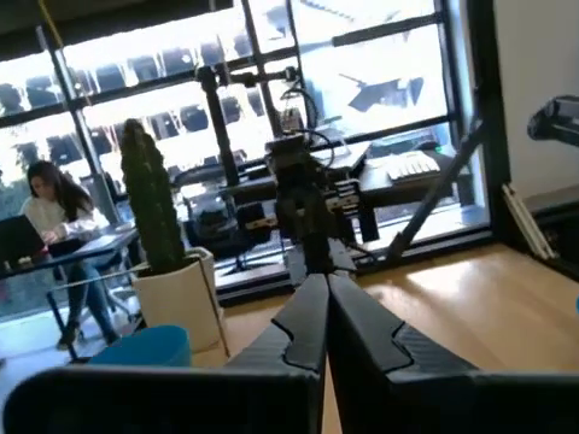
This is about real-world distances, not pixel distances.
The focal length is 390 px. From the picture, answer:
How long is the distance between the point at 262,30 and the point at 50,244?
2353mm

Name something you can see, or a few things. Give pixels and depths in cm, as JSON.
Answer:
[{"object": "person", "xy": [58, 223], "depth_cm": 268.8}]

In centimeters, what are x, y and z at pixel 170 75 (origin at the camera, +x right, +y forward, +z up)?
(-99.9, 327.8, 119.0)

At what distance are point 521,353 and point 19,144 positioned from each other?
12.535 feet

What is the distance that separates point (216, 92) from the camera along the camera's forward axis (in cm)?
139.9

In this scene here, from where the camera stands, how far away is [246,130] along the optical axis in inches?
119.94

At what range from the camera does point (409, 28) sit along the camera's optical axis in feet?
10.90

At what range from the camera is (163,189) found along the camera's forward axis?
0.61 meters

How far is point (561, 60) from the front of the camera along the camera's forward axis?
2.80 m

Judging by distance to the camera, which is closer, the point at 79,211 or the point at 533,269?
the point at 533,269

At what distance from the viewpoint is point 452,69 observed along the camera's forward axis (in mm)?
3362

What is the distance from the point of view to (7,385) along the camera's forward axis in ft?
8.22

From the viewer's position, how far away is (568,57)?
2803 mm

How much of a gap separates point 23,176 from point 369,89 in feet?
9.97

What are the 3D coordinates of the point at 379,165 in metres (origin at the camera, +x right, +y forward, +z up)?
(0.350, 1.524, 0.199)

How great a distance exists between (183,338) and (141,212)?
231 mm

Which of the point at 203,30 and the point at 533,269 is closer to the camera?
the point at 533,269

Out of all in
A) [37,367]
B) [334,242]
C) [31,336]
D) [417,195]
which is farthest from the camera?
[31,336]
